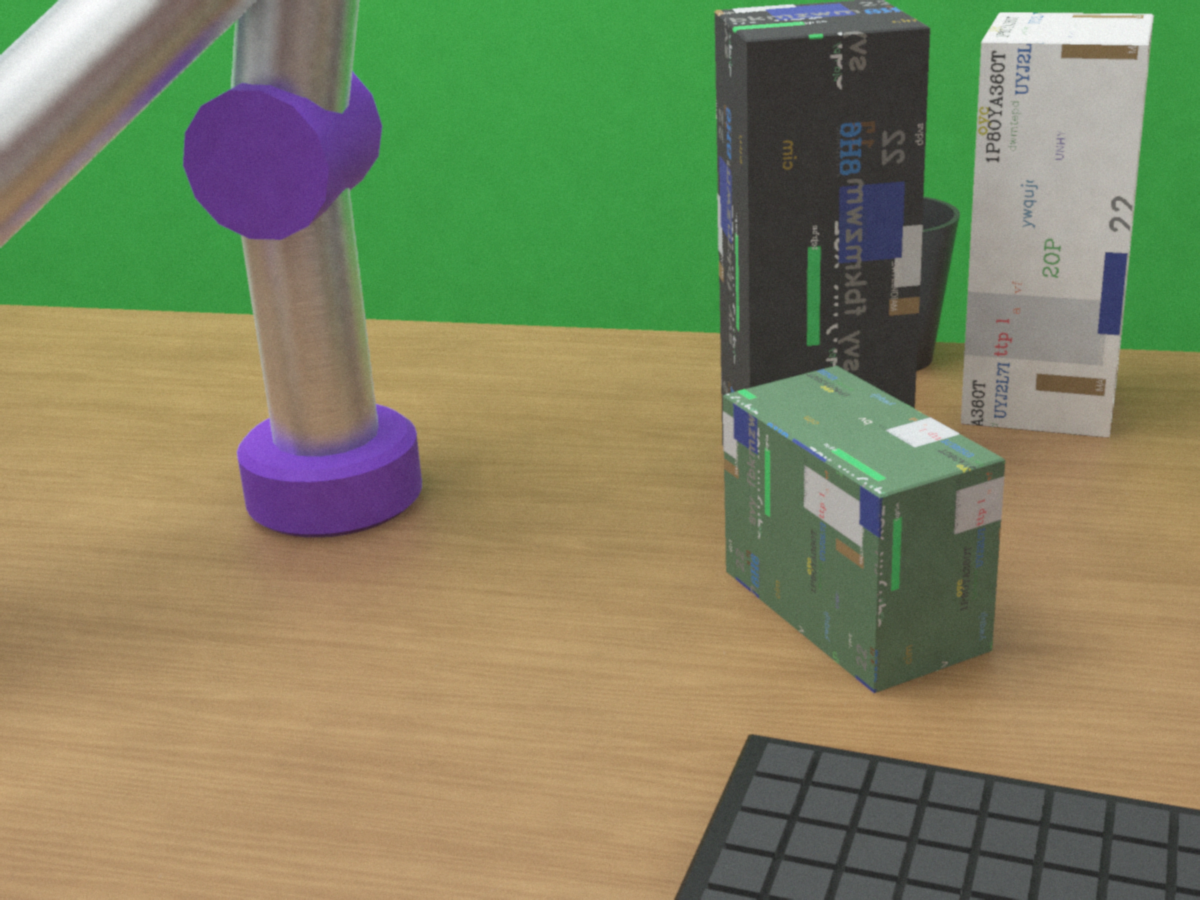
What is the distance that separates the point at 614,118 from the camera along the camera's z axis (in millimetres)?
1197

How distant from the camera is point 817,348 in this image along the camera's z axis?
27.23 inches

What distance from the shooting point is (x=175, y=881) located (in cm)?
51.0

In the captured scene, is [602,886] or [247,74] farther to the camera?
[247,74]

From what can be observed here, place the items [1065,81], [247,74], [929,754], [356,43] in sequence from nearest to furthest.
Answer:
[929,754]
[247,74]
[1065,81]
[356,43]

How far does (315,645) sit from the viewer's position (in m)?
0.64

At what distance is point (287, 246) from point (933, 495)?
29.8 centimetres

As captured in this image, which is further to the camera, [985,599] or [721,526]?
[721,526]

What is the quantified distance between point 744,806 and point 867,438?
0.16 m

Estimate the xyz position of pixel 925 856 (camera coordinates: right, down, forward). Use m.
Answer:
(0.100, 0.125, 0.478)

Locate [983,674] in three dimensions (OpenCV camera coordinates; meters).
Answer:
(0.146, 0.086, 0.594)

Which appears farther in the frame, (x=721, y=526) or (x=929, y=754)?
(x=721, y=526)

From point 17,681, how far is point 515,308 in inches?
28.15

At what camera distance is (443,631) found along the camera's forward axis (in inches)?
25.25

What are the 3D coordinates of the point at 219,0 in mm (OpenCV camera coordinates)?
(-147, -174, 602)

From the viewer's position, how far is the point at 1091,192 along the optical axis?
0.72 metres

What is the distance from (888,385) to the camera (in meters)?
0.70

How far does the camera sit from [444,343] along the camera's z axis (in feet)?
3.07

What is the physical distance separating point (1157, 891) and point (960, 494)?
160 mm

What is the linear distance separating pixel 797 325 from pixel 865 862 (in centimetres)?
27.7

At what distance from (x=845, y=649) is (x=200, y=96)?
0.88 meters

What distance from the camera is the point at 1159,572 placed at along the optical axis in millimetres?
655

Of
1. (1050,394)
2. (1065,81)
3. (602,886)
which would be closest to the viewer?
(602,886)
